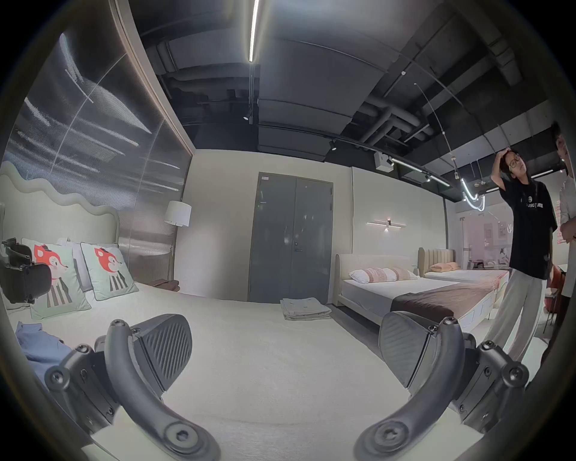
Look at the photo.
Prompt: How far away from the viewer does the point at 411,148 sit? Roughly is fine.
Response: ~323 centimetres.

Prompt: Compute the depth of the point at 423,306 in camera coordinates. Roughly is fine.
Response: ~109 centimetres.

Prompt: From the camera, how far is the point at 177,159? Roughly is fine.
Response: ~231 centimetres.

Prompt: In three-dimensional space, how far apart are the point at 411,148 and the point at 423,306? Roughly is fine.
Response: ~398 centimetres.

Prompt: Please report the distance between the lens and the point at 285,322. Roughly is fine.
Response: ~91 centimetres.

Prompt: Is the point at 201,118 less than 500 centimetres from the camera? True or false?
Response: True.

